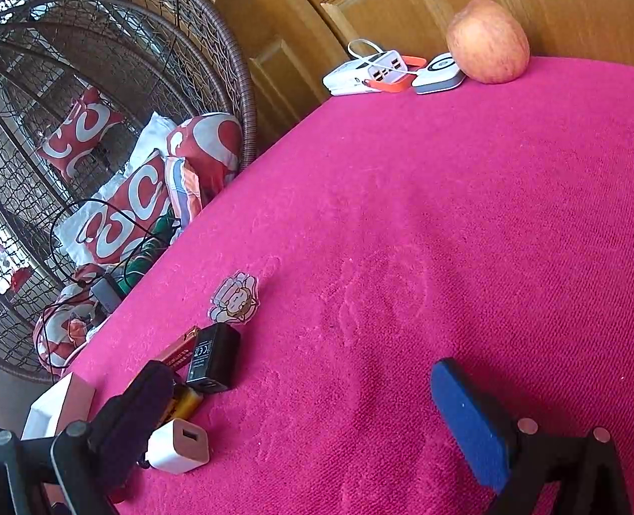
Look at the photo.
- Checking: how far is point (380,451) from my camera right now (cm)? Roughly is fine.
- Approximately 10 cm.
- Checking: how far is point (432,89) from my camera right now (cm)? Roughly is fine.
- Approximately 28 cm.
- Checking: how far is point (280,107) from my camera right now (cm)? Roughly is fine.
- Approximately 81 cm.
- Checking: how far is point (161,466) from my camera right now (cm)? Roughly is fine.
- Approximately 13 cm.
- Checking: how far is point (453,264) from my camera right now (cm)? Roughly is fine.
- Approximately 14 cm.
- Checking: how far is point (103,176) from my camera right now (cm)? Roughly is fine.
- Approximately 90 cm.
